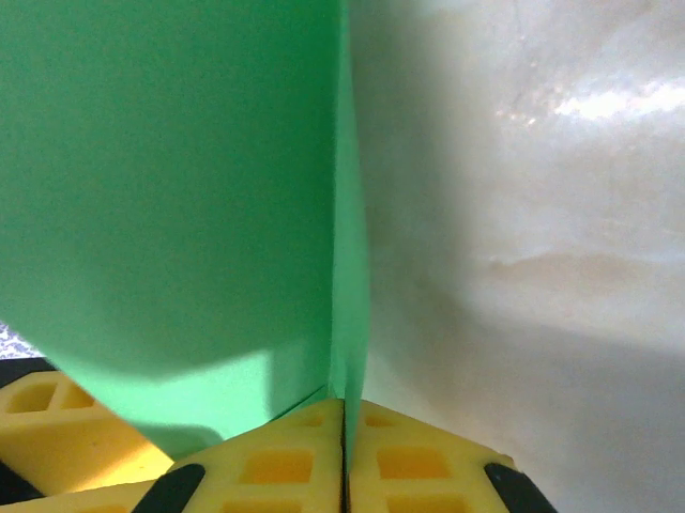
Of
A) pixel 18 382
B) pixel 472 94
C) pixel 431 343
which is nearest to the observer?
pixel 472 94

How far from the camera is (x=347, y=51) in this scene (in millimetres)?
75

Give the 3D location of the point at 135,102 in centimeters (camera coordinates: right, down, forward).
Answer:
(-3.7, -2.8, 7.3)

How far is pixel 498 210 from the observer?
0.065m

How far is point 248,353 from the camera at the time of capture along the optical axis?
0.100 m

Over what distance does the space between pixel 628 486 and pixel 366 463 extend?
0.040 meters

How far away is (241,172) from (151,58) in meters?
0.024

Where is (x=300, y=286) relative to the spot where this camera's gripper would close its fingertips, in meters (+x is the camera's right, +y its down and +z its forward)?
(-0.010, -0.029, 0.003)

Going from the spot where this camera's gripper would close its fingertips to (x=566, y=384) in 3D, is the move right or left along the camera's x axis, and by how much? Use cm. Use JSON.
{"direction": "right", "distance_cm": 3.5}

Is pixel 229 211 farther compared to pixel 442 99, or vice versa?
pixel 229 211

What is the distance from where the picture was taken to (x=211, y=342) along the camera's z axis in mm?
97

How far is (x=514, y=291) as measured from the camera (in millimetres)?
67

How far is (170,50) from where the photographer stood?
7.2 cm

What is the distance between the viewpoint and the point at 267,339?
0.327 feet

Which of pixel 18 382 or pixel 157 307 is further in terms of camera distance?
pixel 18 382

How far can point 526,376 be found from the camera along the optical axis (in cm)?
7.0

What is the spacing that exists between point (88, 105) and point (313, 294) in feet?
0.186

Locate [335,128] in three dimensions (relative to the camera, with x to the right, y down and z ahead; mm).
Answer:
(-1, -26, 84)

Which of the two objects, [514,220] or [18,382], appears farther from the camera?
[18,382]

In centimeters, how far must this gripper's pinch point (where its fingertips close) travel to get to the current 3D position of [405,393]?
1.5

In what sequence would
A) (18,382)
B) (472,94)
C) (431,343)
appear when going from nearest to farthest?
(472,94), (431,343), (18,382)

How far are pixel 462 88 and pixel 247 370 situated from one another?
7.7 centimetres

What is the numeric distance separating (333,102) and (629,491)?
0.082 m

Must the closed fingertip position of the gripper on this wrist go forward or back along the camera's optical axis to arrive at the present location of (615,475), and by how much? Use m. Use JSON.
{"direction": "back", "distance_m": 0.029}

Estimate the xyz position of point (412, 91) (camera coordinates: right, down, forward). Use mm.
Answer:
(11, -28, 69)

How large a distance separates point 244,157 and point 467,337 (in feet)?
0.178

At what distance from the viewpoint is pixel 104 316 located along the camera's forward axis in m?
0.087
